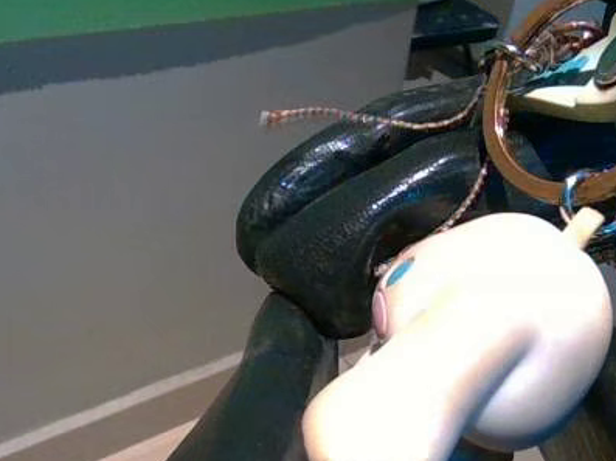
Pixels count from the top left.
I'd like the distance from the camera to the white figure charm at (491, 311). That's 3 inches.
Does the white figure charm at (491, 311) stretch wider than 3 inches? No.
